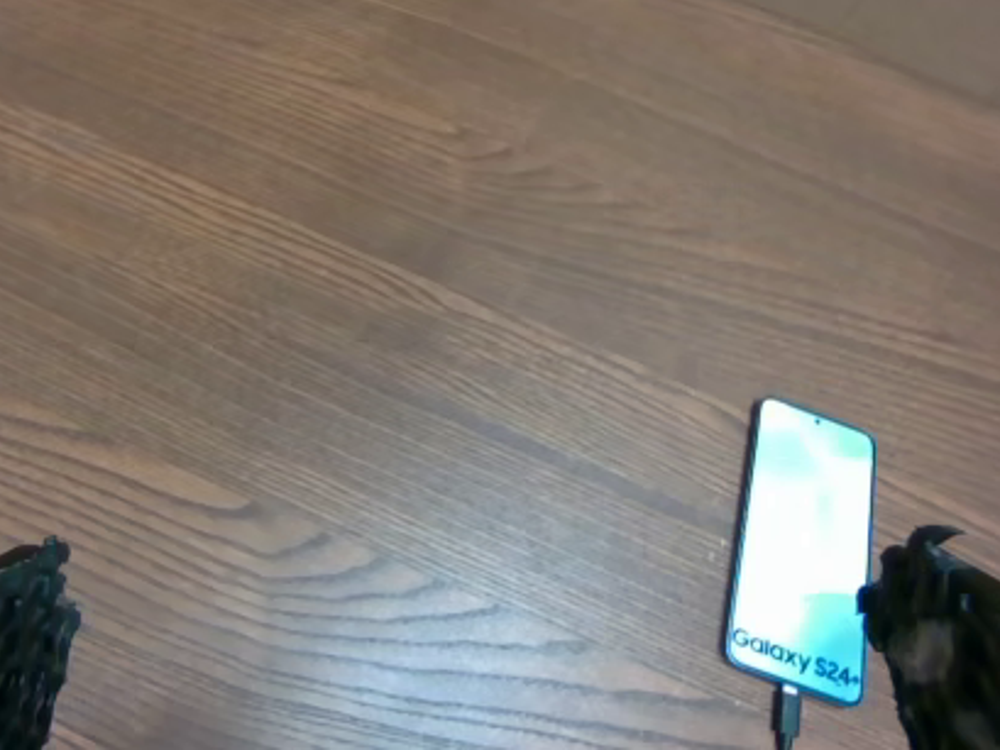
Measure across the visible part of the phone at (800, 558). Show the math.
Actual size: about 15.4 cm
Edges: (794, 685), (808, 411)
Apparent size = sqrt((808 - 794)^2 + (685 - 411)^2) = 274 px
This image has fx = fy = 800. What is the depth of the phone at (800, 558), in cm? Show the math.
Distance from the camera = focal length * actual size / apparent size = 800 * 15.4 / 274 = 45.0 cm
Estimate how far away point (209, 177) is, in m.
0.49
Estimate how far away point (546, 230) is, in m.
0.52
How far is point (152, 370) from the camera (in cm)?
42.3
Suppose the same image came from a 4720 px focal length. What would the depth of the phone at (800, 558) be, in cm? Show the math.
Distance from the camera = focal length * actual size / apparent size = 4720 * 15.4 / 274 = 265.3 cm
